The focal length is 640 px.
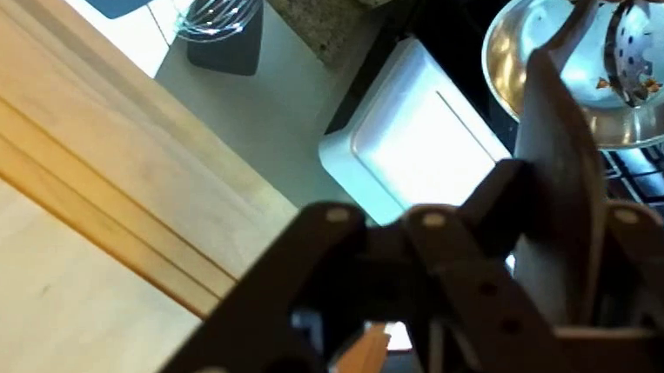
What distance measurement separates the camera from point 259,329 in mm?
99

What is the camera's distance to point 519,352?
83 millimetres

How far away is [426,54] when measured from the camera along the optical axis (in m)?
0.722

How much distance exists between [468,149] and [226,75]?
0.291 m

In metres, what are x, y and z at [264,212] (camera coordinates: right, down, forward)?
(-0.034, 0.013, 0.334)

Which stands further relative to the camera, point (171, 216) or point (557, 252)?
point (171, 216)

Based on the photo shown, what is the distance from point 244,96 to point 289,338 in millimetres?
642

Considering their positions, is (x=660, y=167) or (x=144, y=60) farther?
(x=660, y=167)

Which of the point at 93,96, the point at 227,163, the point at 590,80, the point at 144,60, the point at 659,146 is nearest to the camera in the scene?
the point at 93,96

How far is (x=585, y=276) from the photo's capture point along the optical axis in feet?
0.395

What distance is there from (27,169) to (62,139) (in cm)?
1.7

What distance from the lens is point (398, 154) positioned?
678 mm

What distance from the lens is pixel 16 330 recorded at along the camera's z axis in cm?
27.1

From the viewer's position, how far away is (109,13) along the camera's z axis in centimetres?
64.2

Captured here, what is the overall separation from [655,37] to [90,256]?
63.4 cm

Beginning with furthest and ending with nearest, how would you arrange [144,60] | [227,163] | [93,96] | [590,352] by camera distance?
[144,60] > [227,163] > [93,96] > [590,352]

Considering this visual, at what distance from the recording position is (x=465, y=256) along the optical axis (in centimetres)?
11.4

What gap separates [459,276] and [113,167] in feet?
0.708

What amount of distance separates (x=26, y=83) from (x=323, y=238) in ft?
0.643

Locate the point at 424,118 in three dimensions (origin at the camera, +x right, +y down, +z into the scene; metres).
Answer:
(0.104, -0.077, 0.711)

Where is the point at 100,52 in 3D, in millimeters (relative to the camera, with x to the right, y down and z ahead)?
(-101, -60, 294)

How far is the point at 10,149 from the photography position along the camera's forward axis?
263 mm
